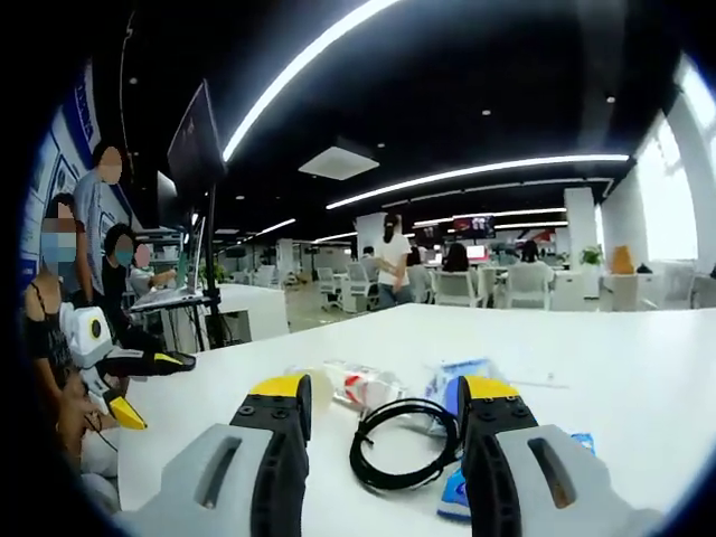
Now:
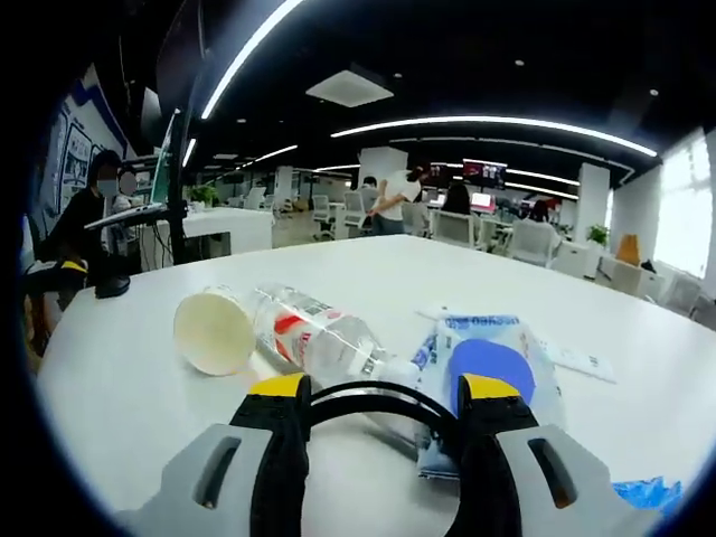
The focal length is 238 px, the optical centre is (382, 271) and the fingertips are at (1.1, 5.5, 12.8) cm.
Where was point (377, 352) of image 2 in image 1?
[403, 388]
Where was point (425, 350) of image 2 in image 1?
[430, 387]
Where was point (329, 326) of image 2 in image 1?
[376, 378]
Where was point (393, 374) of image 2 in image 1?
[412, 394]
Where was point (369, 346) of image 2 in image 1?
[397, 385]
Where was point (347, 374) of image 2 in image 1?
[389, 400]
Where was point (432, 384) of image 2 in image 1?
[435, 400]
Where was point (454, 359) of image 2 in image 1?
[449, 388]
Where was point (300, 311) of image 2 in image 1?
[358, 373]
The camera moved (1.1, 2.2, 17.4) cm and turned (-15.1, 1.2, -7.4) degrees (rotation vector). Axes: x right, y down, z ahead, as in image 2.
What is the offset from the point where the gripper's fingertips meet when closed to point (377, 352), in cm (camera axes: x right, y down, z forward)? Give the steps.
Same point in image 1: (403, 388)
Lens distortion: too large to triangulate
Depth by eye ~ 16.8 cm
Right of the camera ~ -0.4 cm
Down from the camera ~ 6.0 cm
Offset = (right, down, depth) - fingertips = (-0.4, 6.0, 16.8) - (1.1, 5.5, 12.8) = (-1.5, 0.5, 4.0) cm
Would the fingertips close on that exact spot? no
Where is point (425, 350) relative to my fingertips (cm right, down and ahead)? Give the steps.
Same point in image 1: (430, 387)
Lens distortion: too large to triangulate
Depth by eye ~ 22.1 cm
Right of the camera ~ 4.2 cm
Down from the camera ~ 7.7 cm
Offset = (right, down, depth) - fingertips = (4.2, 7.7, 22.1) - (1.1, 5.5, 12.8) = (3.1, 2.2, 9.3) cm
Would the fingertips close on that exact spot? no
